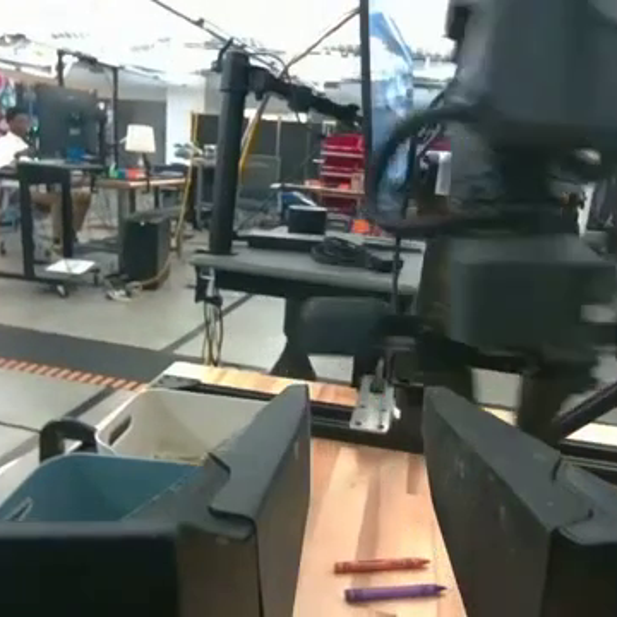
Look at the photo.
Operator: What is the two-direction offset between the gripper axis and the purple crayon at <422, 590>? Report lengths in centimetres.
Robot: Right: 8.1 centimetres, down: 34.1 centimetres
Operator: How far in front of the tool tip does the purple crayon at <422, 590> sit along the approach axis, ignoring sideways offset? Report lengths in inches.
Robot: 11.0 inches
